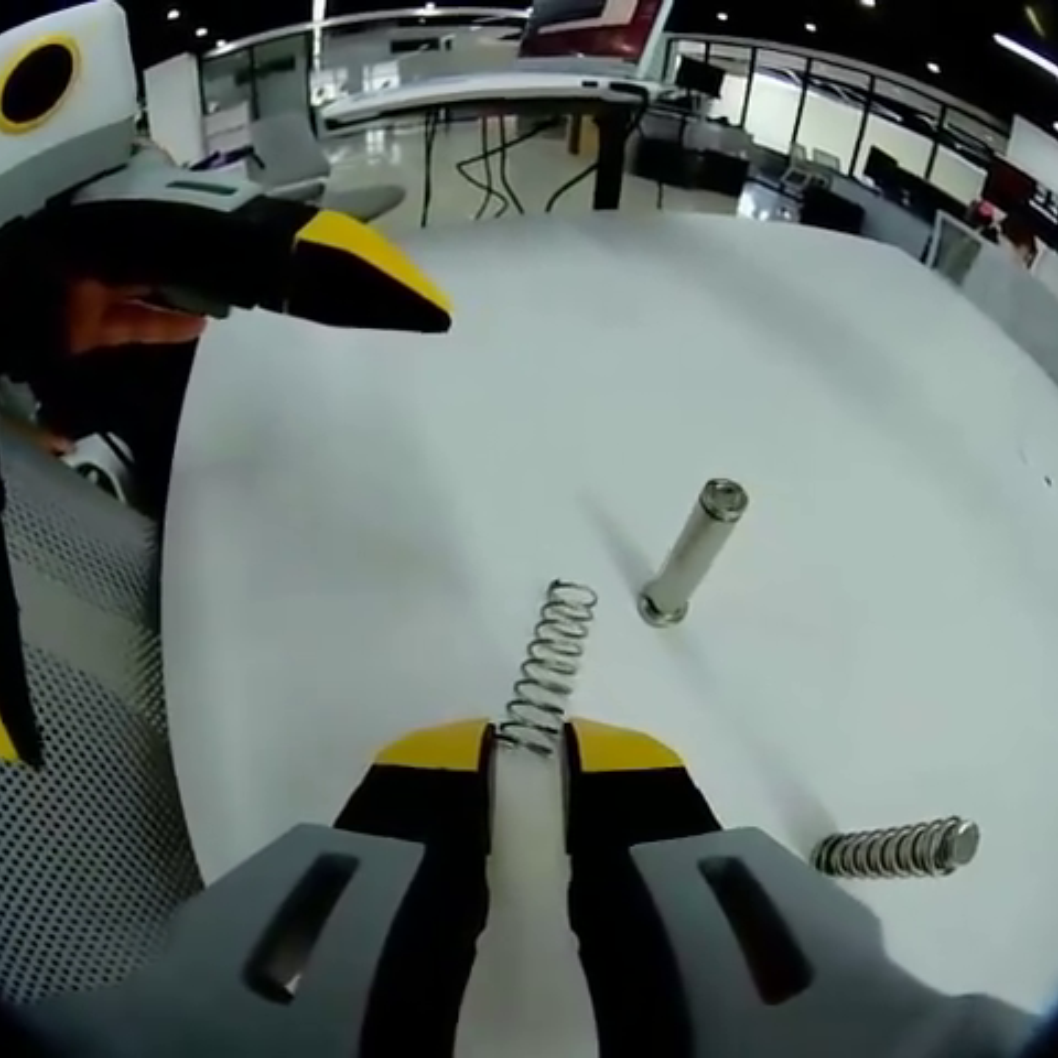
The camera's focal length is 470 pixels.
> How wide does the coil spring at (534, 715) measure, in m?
Around 0.016 m, I'd say.
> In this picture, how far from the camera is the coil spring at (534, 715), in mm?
126 mm, roughly.
